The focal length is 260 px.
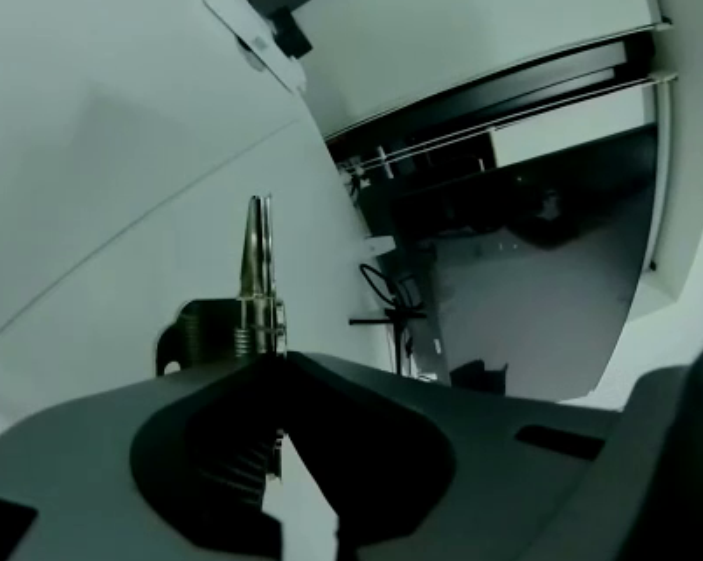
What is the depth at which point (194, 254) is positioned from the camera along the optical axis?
15.7cm

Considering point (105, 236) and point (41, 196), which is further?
point (105, 236)

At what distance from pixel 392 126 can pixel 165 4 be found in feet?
1.995

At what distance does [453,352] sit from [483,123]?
0.557 m

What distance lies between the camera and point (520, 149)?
636 millimetres

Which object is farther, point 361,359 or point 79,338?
point 361,359

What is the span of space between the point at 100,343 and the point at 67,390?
0.028m

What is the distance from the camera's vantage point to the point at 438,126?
636 millimetres

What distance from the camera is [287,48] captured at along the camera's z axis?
0.277 m

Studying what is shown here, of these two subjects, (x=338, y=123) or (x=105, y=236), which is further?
(x=338, y=123)

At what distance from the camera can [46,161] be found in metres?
0.064

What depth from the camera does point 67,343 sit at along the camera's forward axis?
0.077m

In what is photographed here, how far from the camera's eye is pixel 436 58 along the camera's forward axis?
1.534ft

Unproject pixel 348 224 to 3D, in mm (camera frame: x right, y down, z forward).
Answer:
(-3, -102, 482)

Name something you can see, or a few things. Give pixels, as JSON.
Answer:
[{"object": "clip", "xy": [259, 266]}]

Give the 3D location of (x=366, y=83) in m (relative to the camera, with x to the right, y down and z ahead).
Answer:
(0.057, -0.446, 0.513)

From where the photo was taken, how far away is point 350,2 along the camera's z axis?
0.384m

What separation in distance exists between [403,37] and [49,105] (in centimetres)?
64.1
